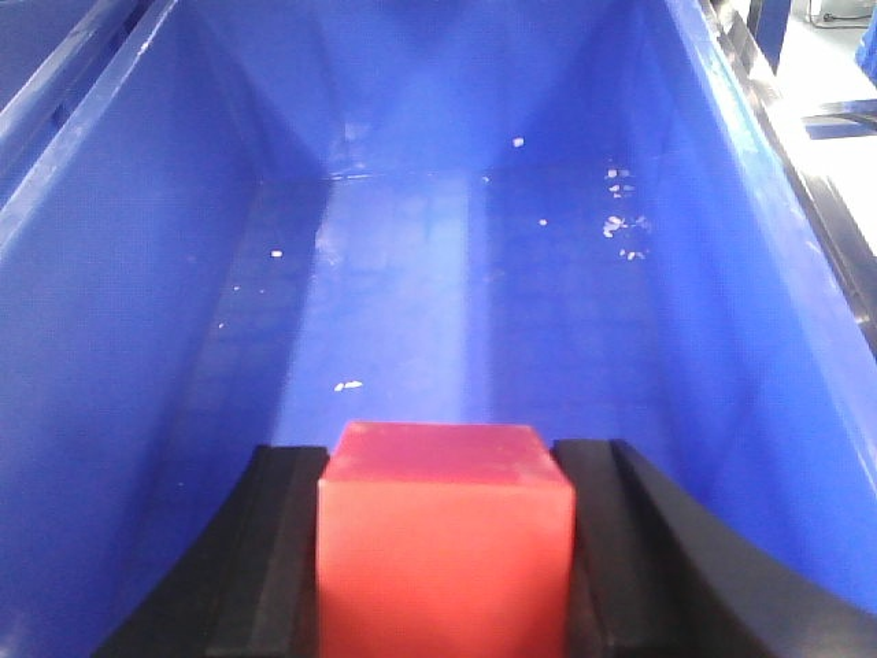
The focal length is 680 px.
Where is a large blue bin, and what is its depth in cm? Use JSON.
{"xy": [309, 215], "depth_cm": 55.9}
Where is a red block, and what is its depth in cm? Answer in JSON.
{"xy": [446, 520], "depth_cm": 8.9}
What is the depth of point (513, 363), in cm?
43.8
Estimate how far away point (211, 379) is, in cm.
45.5
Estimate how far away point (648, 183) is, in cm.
45.7
